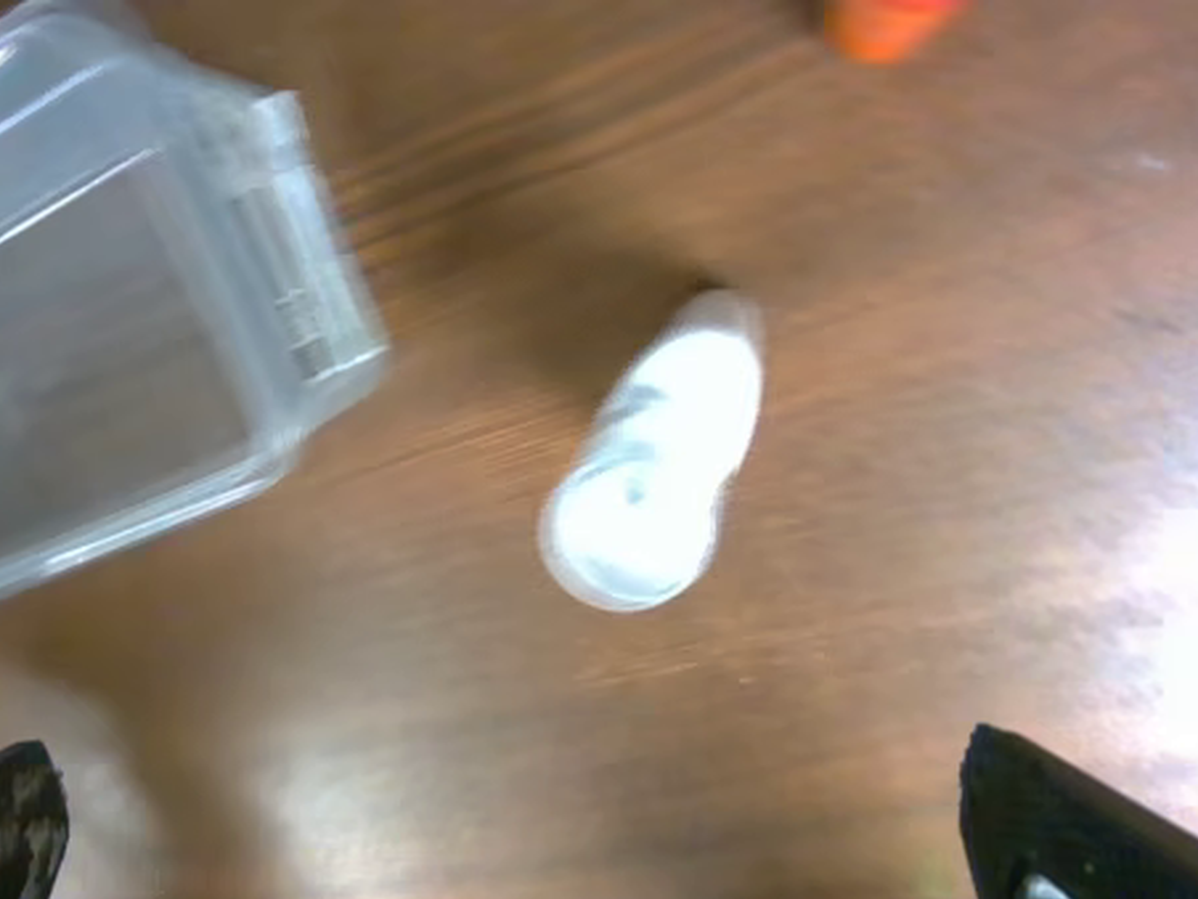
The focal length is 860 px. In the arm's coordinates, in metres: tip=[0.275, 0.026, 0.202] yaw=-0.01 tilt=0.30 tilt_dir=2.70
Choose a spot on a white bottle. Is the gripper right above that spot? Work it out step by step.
White bottle: pixel (629, 529)
Spot straight below the gripper: (585, 546)
Error right in the picture ≈ 0.008 m
Error up in the picture ≈ 0.005 m
Picture right, in the arm's axes = (cos(yaw), sin(yaw)) = (cos(-0.01), sin(-0.01)) = (1.000, -0.010)
Picture up, in the arm's axes = (-sin(yaw), cos(yaw)) = (0.010, 1.000)
Move = error right × picture right + error up × picture up = 0.008 × (1.000, -0.010) + 0.005 × (0.010, 1.000) = (0.008, 0.005) m
Target = tip + move = (0.275, 0.026) + (0.008, 0.005) = (0.283, 0.031) m
Distance to move = √(0.008² + 0.005²) = 0.009 m
Lined up (within 0.02 m)? 0.009 < 0.02, so yes
